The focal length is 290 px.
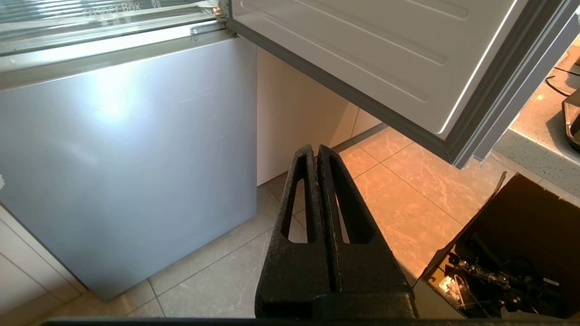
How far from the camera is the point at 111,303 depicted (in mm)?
966

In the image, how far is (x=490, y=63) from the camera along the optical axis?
1.002ft

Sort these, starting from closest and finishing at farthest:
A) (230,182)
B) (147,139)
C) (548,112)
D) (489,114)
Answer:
1. (489,114)
2. (548,112)
3. (147,139)
4. (230,182)

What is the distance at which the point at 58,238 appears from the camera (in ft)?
2.274

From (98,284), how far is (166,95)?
640 mm

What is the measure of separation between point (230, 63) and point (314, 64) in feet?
0.876

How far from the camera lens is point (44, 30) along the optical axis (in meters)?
0.524

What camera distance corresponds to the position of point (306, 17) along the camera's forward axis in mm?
504

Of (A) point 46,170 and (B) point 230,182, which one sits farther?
(B) point 230,182

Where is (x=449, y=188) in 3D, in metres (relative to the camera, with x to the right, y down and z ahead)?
(0.778, 0.125, 1.422)

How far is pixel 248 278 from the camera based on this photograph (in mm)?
1065

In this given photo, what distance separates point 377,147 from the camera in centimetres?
160.0

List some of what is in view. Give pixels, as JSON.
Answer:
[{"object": "cardboard box", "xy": [521, 249]}]

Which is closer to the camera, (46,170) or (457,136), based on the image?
(457,136)

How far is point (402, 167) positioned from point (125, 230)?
1.261 metres

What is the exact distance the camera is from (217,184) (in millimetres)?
941

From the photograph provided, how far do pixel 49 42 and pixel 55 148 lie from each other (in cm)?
19.7

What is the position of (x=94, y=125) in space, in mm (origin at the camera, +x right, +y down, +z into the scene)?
(-402, -78, 593)
